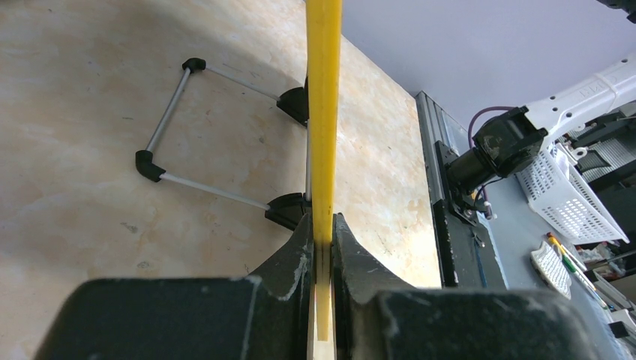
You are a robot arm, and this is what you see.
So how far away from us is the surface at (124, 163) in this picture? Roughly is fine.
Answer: 22 centimeters.
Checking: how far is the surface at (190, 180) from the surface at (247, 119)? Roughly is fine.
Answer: 11 centimeters.
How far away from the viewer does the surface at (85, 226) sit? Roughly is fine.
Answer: 19 centimeters.
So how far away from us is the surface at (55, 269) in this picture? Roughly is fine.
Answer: 17 centimeters.
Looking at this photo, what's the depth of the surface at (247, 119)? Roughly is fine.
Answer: 33 centimeters.
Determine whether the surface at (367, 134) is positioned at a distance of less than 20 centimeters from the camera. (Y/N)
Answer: N.
